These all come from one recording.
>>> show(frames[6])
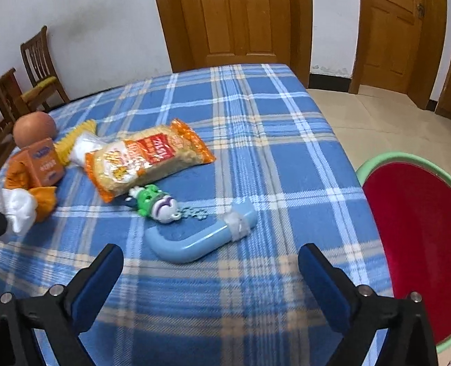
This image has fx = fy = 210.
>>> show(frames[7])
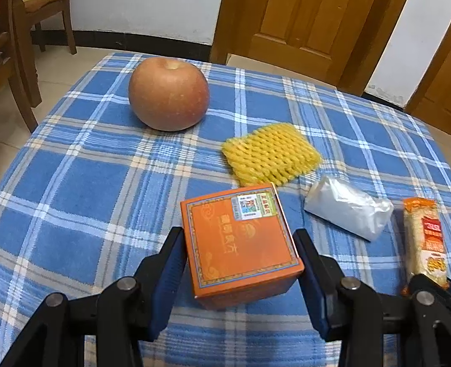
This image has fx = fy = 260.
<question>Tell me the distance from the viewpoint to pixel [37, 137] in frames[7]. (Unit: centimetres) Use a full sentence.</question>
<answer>The photo places pixel [37, 137] in frames[7] at a depth of 20.7 cm.</answer>
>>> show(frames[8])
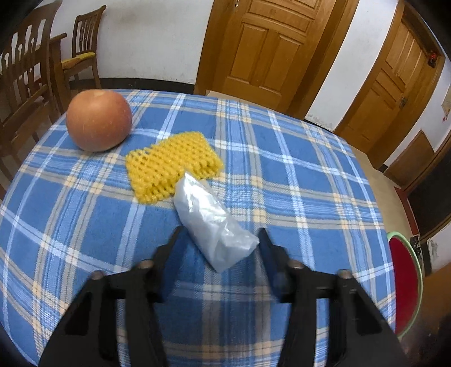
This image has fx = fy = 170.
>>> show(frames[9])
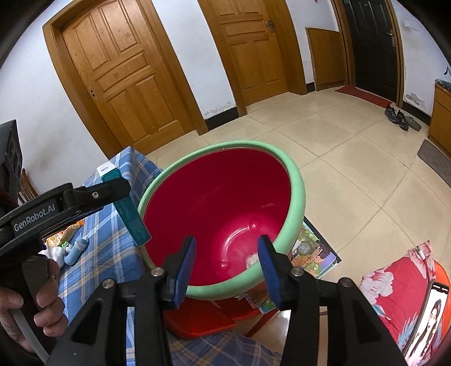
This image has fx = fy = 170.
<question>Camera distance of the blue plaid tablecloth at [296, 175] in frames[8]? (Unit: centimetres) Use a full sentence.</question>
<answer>Measured from the camera, the blue plaid tablecloth at [296, 175] in frames[8] is 19.2 cm away.</answer>
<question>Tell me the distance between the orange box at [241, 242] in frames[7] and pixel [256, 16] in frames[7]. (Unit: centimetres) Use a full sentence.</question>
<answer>The actual distance between the orange box at [241, 242] in frames[7] and pixel [256, 16] in frames[7] is close to 167.1 cm.</answer>
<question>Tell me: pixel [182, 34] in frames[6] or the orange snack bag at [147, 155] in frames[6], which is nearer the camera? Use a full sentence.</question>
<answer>Looking at pixel [182, 34] in frames[6] and the orange snack bag at [147, 155] in frames[6], the camera sits closer to the orange snack bag at [147, 155] in frames[6].</answer>
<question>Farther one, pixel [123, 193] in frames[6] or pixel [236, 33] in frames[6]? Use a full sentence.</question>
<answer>Between pixel [123, 193] in frames[6] and pixel [236, 33] in frames[6], the more distant from the lens is pixel [236, 33] in frames[6].</answer>
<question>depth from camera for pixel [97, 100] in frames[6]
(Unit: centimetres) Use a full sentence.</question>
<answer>Relative to the camera, pixel [97, 100] in frames[6] sits at a depth of 31.2 cm.</answer>
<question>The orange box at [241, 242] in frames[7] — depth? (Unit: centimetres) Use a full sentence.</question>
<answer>Measured from the camera, the orange box at [241, 242] in frames[7] is 10.6 cm away.</answer>
